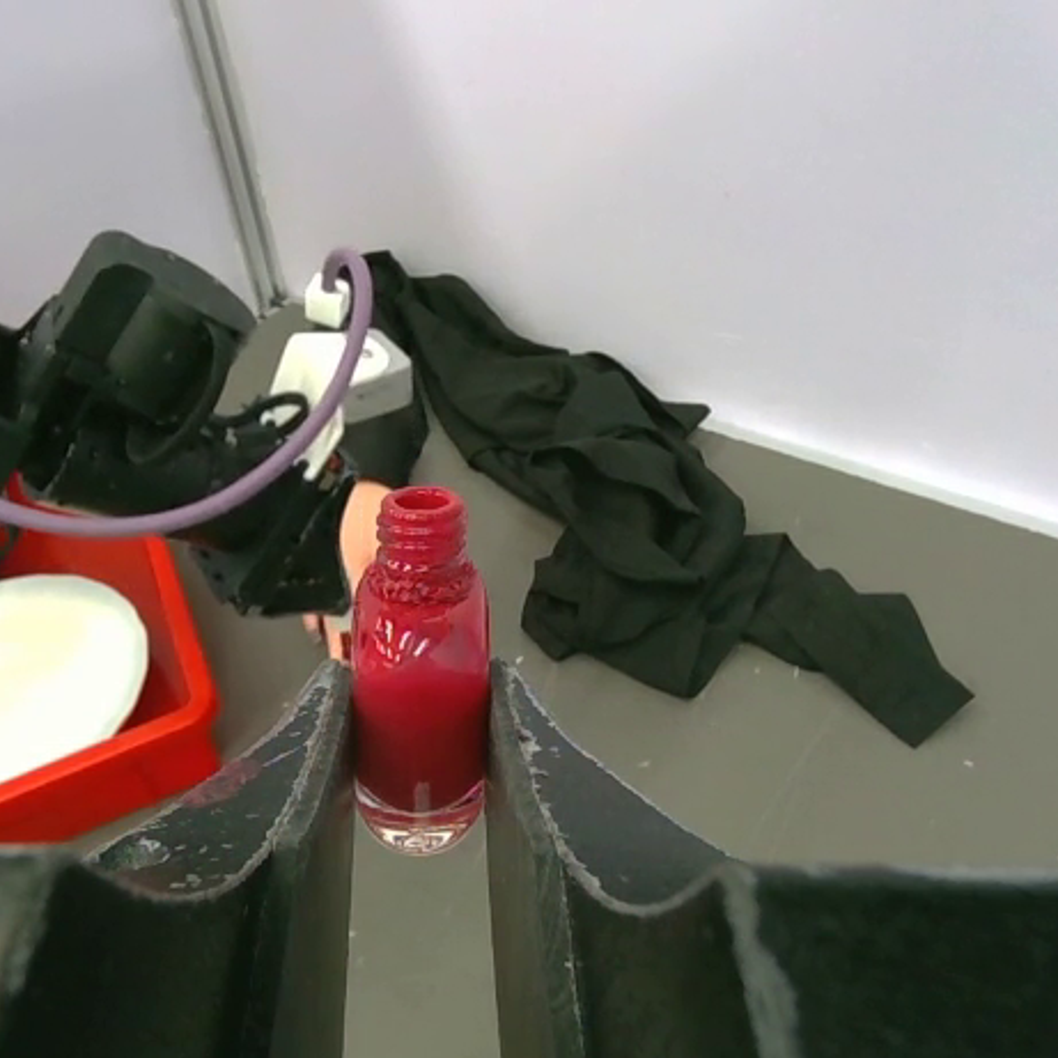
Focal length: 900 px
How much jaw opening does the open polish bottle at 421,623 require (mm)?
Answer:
about 19 millimeters
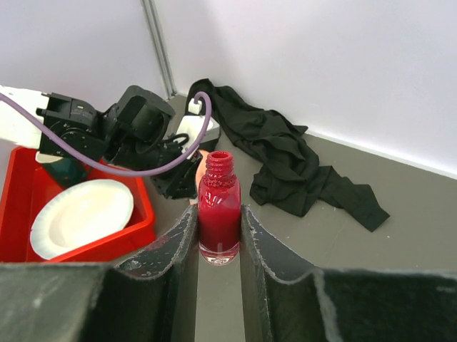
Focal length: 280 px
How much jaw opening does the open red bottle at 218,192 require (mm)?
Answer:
about 19 millimeters
